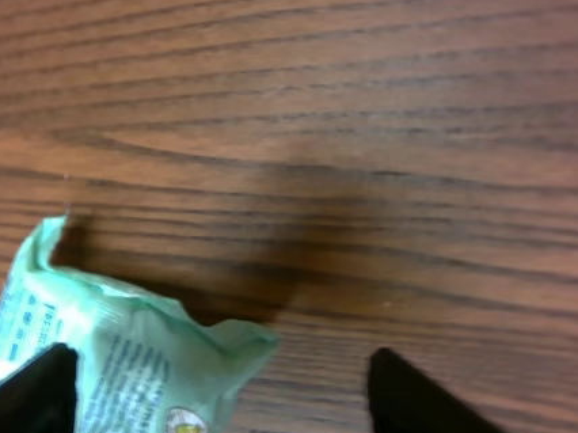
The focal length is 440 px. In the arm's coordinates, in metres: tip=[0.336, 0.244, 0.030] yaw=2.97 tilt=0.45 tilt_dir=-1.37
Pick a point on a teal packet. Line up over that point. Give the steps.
Teal packet: at (166, 367)
Spot straight below the gripper: (245, 343)
Error right in the picture ≈ -0.019 m
Error up in the picture ≈ -0.004 m
Picture right, in the arm's axes = (cos(yaw), sin(yaw)) = (cos(2.97), sin(2.97)) = (-0.985, 0.171)
Picture up, in the arm's axes = (-sin(yaw), cos(yaw)) = (-0.171, -0.985)
Move = error right × picture right + error up × picture up = -0.019 × (-0.985, 0.171) + (-0.004) × (-0.171, -0.985) = (0.019, 0.001) m
New position = tip + move = (0.336, 0.244) + (0.019, 0.001) = (0.355, 0.245) m
Length of the move = √(0.019² + 0.001²) = 0.019 m
Lined up before moving (within 0.02 m)? 0.019 < 0.02, so yes
